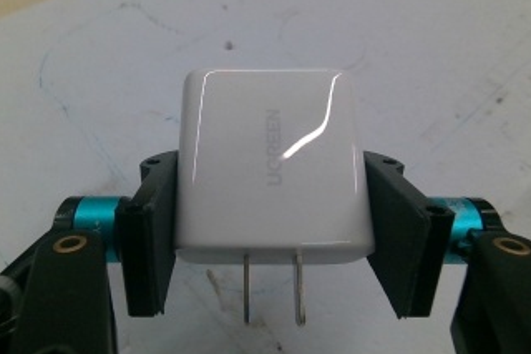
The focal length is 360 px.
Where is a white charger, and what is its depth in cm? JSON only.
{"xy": [272, 205], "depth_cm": 8.8}
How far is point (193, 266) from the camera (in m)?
0.142
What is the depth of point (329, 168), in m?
0.091
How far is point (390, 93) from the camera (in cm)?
19.2
